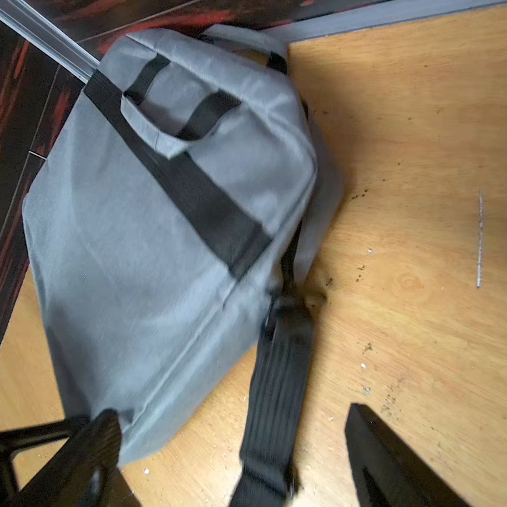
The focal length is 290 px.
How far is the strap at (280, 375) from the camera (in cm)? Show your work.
Actual size ~ 3.6 cm
Opposite edges: (254, 370), (307, 380)
Size in the image = sqrt((307 - 254)**2 + (380 - 370)**2) = 54 px
Distance from the camera = focal length * actual size / size in the image = 290 * 3.6 / 54 = 19.3 cm
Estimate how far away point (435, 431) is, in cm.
16.3
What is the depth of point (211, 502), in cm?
23.0
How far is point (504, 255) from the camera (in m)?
0.162
